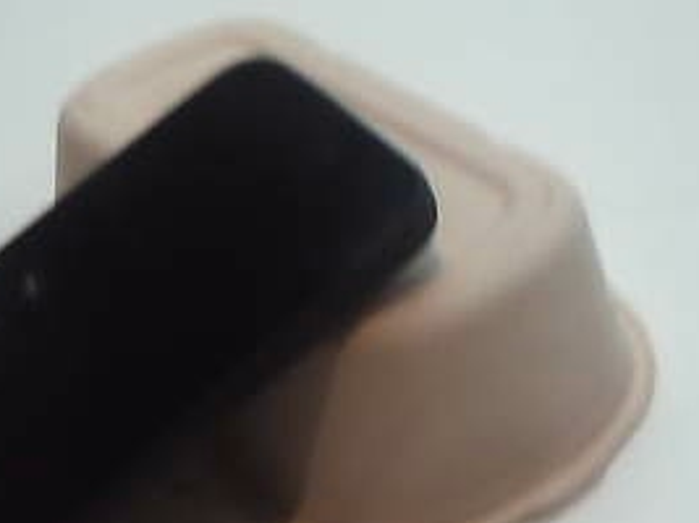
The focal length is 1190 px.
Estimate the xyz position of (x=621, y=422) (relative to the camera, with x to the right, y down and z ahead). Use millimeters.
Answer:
(65, 38, 295)

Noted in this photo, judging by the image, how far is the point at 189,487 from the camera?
29.2cm

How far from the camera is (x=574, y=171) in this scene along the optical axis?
0.379 metres

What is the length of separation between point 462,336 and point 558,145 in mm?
148

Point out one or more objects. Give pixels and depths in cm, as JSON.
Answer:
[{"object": "beige tray", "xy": [467, 354], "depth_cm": 26.3}]

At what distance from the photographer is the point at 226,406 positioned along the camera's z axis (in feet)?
0.808

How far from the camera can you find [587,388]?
0.944 feet

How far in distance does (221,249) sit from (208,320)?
1.8 cm

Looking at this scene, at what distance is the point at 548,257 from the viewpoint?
274 mm

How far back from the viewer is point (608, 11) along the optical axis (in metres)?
0.457

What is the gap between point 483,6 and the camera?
0.470 meters

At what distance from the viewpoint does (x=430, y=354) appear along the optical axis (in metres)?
0.259

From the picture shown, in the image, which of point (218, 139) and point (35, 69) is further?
point (35, 69)

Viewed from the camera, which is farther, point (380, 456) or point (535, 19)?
point (535, 19)

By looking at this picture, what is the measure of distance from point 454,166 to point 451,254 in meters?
0.036

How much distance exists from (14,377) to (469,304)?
10.1 centimetres

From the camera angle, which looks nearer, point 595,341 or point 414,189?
point 414,189

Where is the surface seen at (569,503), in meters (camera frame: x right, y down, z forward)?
(0.050, 0.054, 0.282)
